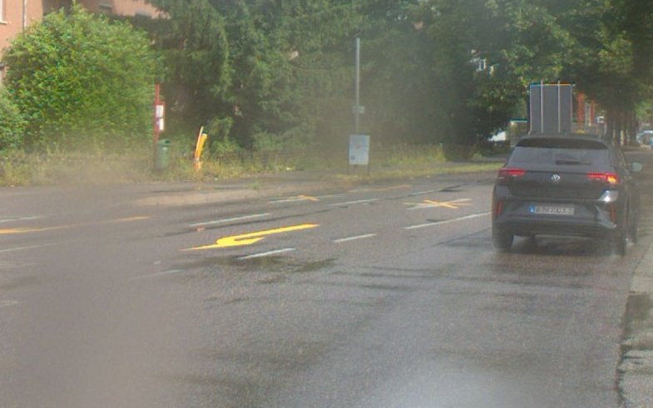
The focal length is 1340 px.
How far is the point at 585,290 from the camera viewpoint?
16.8m

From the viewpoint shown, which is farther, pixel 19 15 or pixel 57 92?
pixel 19 15

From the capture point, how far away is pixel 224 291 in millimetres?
12827

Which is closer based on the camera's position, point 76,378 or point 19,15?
point 76,378

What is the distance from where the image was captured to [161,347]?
374 inches

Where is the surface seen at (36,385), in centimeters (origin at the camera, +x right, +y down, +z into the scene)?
(-174, 103, 816)

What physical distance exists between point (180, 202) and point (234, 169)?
12735 mm

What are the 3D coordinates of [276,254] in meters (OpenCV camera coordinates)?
(-0.62, 0.59, 16.70)

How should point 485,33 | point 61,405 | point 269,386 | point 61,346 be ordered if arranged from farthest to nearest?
point 485,33 → point 61,346 → point 269,386 → point 61,405

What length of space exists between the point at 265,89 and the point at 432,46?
24235mm

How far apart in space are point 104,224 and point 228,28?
26067 millimetres

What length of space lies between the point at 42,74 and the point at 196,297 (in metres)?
32.5

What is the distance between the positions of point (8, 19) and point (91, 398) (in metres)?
41.7

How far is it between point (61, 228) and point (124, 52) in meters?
24.2

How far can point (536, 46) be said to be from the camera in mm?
57728

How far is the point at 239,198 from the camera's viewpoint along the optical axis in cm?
2965

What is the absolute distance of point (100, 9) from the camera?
54.7m

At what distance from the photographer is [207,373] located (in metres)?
8.58

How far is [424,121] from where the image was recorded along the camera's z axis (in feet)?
231

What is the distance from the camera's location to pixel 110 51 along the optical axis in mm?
43882

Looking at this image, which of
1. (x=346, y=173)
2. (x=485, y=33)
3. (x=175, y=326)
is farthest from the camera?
(x=485, y=33)

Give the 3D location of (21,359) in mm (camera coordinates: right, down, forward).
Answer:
(-2018, 975, 9018)

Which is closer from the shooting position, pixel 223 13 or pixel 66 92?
pixel 66 92
